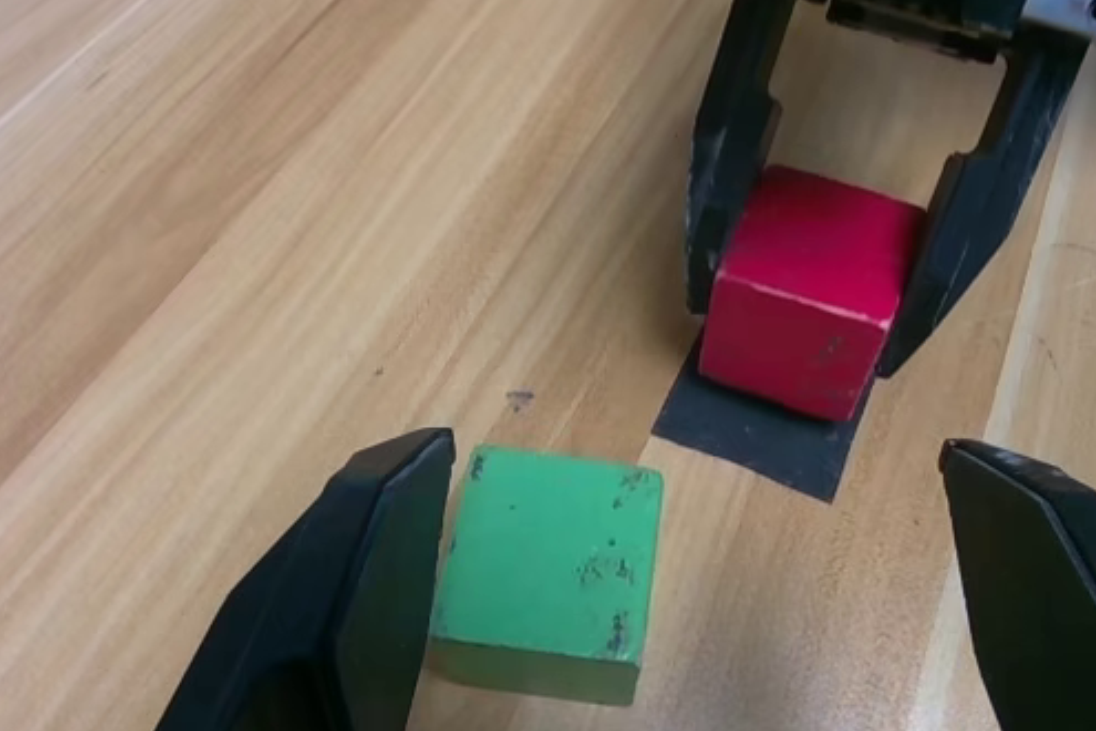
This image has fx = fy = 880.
Query: Which way would a fan aimed from the green block located at (545,585) at the red block located at (815,264) push the air, left or right as seen by the camera?
Result: right
Query: If sunlight bounced off a mirror at the red block located at (815,264) and landed on the green block located at (545,585), which way in the frame would the reflected light travel, left or right?
Result: left
